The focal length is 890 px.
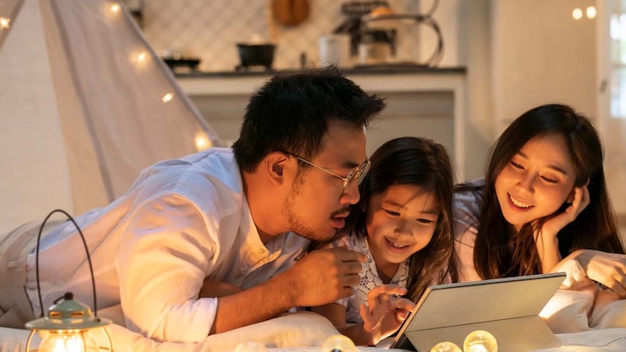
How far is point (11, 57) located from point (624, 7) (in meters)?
3.81

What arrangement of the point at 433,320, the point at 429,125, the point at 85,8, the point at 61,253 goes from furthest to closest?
the point at 429,125
the point at 85,8
the point at 61,253
the point at 433,320

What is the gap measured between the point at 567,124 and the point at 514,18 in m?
2.96

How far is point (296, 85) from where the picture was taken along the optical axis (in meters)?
1.80

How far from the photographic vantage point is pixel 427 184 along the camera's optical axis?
199 cm

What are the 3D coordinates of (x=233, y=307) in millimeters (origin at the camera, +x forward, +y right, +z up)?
(1683, -151, -251)

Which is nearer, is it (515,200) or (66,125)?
(515,200)

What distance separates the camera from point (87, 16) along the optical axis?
3.00 meters

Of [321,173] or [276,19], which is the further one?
[276,19]

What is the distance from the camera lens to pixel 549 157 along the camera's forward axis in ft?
7.13

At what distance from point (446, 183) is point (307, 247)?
0.35 m

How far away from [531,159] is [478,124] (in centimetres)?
291

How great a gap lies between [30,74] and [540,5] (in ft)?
9.85

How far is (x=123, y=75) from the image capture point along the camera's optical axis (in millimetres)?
3037

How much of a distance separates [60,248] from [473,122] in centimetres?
349

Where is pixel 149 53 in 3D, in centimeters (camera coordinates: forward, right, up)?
(305, -56, 42)

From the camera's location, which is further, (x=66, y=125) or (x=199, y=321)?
(x=66, y=125)

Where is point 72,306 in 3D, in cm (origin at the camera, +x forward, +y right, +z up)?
(125, -34, -18)

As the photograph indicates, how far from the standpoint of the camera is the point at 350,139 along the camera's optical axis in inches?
69.8

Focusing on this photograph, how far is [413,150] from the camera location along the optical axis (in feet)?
6.70

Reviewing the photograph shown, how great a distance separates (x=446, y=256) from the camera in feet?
6.93

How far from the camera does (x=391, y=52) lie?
4.78 metres

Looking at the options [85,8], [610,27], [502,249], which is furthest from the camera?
[610,27]
